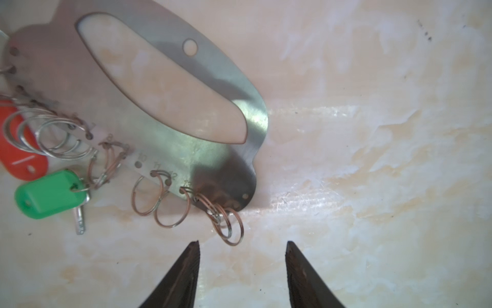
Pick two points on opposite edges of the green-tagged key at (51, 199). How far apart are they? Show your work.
Real span ≈ 2.2 cm
Opposite edges: (43, 177), (57, 213)
Span in pixels = √((57 − 43)² + (213 − 177)²) = 39 px
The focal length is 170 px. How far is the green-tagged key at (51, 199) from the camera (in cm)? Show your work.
Distance from the camera = focal length × real span ÷ span in pixels = 170 × 2.2 ÷ 39 = 9.6 cm
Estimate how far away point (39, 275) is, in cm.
12.3
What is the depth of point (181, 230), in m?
0.12
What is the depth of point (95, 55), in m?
0.09
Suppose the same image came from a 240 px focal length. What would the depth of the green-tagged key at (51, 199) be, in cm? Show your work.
Distance from the camera = focal length × real span ÷ span in pixels = 240 × 2.2 ÷ 39 = 13.5 cm
